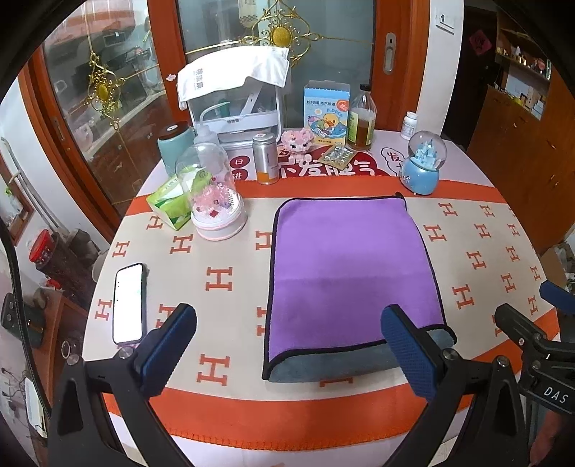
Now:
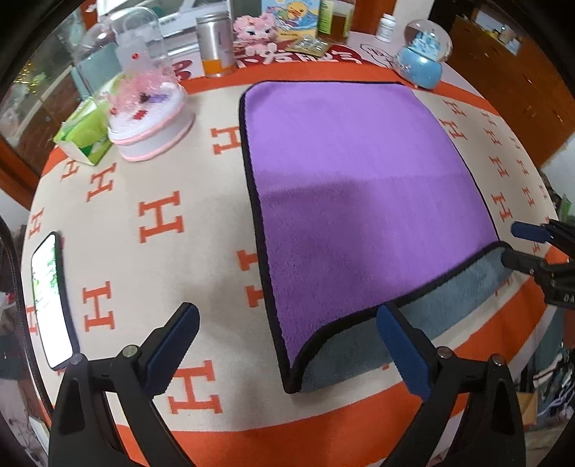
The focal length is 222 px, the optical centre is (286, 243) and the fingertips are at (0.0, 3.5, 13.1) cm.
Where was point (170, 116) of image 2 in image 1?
[232, 220]
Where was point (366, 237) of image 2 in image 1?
[329, 311]
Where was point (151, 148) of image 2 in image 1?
[218, 235]
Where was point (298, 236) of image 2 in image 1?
[289, 305]
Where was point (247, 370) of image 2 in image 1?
[246, 365]
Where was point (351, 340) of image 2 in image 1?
[304, 361]
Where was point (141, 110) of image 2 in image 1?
[214, 210]
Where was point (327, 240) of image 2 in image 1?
[305, 309]
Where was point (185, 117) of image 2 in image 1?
[241, 219]
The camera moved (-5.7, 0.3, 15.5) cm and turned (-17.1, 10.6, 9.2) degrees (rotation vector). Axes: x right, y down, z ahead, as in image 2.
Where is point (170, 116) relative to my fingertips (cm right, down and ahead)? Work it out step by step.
In image 1: (232, 220)
Lens distortion: too large to triangulate
Depth by eye ≈ 17.7 cm
Right of the camera ≈ -11.9 cm
Down from the camera ≈ -13.1 cm
Offset = (right, down, depth) - fingertips = (-11.9, -13.1, 17.7) - (0.0, 3.5, 13.1) = (-11.9, -16.6, 4.6) cm
Between the fingers? no
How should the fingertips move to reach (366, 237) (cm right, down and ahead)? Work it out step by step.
In image 1: (329, 311)
Lens distortion: small
Without the rotation = (329, 311) rotated by (17.1, -10.6, -9.2) degrees = (291, 238)
Disparity in x = 291 - 366 = -75 px
Pixels from centre = 291 - 286 = 5 px
Depth = (focal length * move right - pixels from centre * move ahead) / disparity = (222 * (-5.7) - 5 * 15.5) / (-75) = (-1265.4 - 77.5) / (-75) = -1342.9 / (-75) = 17.9 cm
Right of the camera ≈ 6.8 cm
Down from the camera ≈ -0.5 cm
Offset = (right, down, depth) - fingertips = (6.8, -0.5, 17.9) - (0.0, 3.5, 13.1) = (6.8, -4.0, 4.8) cm
Between the fingers? no
